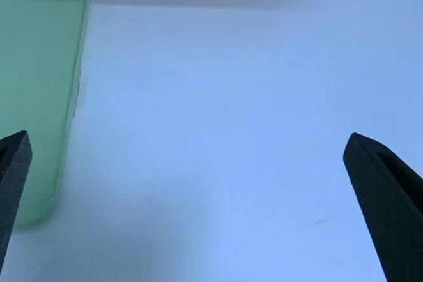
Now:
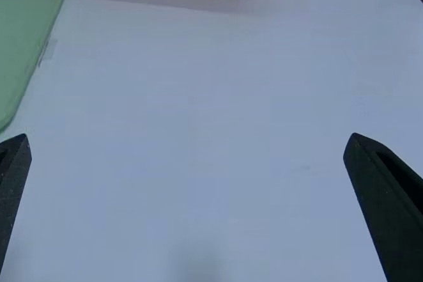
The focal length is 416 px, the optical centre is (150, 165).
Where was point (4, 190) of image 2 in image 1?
on the gripper
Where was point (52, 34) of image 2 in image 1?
[81, 69]
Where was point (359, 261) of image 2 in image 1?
out of view
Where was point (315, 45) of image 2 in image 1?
[352, 47]
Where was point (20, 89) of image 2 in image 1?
[61, 157]
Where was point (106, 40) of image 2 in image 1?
[133, 72]
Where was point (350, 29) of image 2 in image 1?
[396, 11]
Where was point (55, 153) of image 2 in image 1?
[99, 225]
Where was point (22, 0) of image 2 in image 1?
[47, 24]
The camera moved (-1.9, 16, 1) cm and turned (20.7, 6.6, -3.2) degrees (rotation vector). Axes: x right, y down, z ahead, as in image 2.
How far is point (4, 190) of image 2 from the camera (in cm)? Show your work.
Match in image 1: it moves with the camera, so can't triangulate
Depth: about 9.9 cm
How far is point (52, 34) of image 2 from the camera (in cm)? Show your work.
Match in image 1: (81, 69)
Lens distortion: small
With the camera's turn undone = (81, 69) rotated by (-20.7, -6.6, 3.2) degrees = (33, 216)
Parallax in y = 216 - 34 = 182 px
Pixels from centre = 216 - 165 = 51 px
Depth = (focal length * move down - pixels from centre * move ahead) / parallax = (416 * 16 - 51 * 1) / 182 = (6656 - 51) / 182 = 6605 / 182 = 36.3 cm
